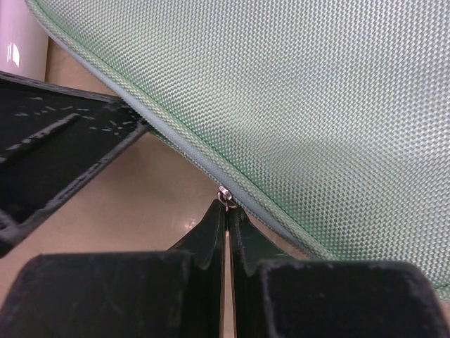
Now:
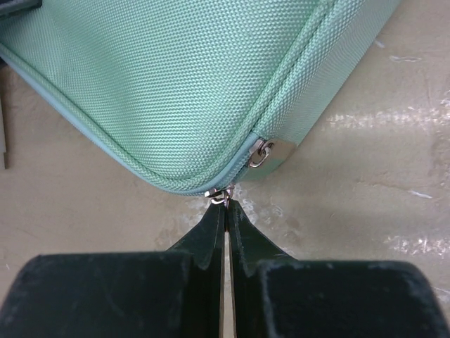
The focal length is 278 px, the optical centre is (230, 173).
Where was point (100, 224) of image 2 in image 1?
[163, 217]
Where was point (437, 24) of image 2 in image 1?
out of view
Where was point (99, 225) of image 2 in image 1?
[161, 218]
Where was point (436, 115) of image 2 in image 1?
out of view
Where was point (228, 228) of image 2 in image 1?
on the gripper
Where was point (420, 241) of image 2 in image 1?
out of view
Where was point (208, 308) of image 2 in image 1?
on the gripper
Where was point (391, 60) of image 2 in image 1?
out of view
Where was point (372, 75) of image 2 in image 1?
out of view
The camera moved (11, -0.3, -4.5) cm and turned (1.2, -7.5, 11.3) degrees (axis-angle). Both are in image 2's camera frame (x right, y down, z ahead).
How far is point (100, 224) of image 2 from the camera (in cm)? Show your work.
In image 1: (163, 217)
Lens distortion: small
Without the rotation = (163, 217) rotated by (-1.2, 7.5, -11.3) degrees = (210, 231)
Shift in x = 210 − 100 = 110 px
Pixels from centre = 210 − 230 = -20 px
Depth = (focal length × move right − pixels from centre × move ahead) ÷ shift = (278 × 11 − (-20) × (-4.5)) ÷ 110 = (3058 − 90) ÷ 110 = 2968 ÷ 110 = 27.0 cm
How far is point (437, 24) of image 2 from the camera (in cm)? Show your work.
In image 1: out of view, so can't triangulate
Depth by eye ≈ 16.3 cm
